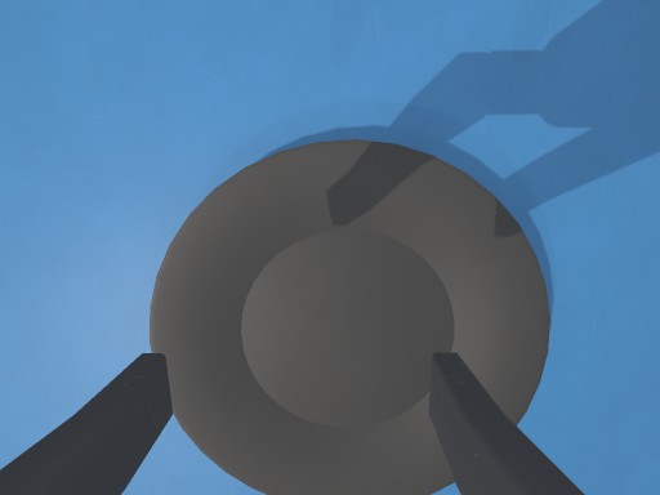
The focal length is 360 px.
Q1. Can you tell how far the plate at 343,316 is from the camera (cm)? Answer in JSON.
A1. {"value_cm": 21.4}

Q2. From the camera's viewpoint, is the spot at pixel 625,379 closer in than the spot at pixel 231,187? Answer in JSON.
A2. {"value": false}

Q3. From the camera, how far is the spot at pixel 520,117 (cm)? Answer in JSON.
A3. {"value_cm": 19.4}

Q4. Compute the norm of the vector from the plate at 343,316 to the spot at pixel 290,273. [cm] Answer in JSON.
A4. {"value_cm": 4.0}

